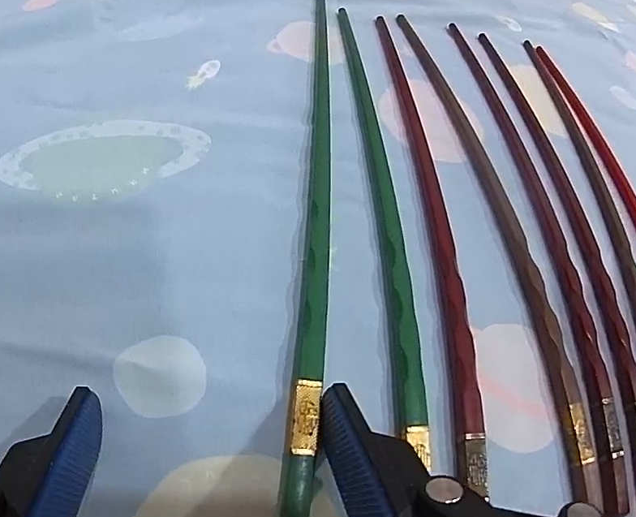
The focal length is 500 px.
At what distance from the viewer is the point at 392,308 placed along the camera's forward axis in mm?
149

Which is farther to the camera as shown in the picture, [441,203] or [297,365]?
[441,203]

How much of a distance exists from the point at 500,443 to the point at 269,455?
0.068 meters

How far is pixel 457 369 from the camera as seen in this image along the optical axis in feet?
0.464

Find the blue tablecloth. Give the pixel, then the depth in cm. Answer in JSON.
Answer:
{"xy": [12, 256], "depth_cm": 13.2}

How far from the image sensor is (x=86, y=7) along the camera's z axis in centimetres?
20.6

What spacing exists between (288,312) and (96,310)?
55 millimetres

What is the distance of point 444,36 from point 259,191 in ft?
0.499

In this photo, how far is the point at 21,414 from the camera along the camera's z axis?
0.109 m

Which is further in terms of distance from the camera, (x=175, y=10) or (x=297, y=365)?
(x=175, y=10)

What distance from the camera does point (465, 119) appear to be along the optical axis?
0.201m

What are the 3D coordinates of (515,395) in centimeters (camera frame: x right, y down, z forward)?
(6.3, 4.1, 14.2)

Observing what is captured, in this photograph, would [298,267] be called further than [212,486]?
Yes

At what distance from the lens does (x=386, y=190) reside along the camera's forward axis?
171 millimetres

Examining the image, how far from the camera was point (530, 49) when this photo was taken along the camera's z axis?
0.840ft

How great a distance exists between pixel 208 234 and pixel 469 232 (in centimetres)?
9.0

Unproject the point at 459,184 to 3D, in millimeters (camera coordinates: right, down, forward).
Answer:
(54, -27, 183)

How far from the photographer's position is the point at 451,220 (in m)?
0.173
